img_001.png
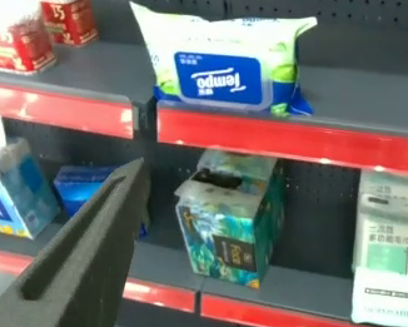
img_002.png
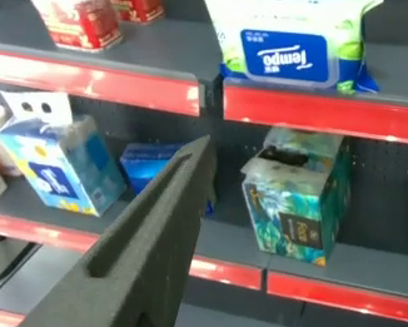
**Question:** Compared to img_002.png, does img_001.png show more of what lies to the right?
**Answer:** yes

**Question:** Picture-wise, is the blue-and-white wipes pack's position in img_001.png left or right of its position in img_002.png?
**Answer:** left

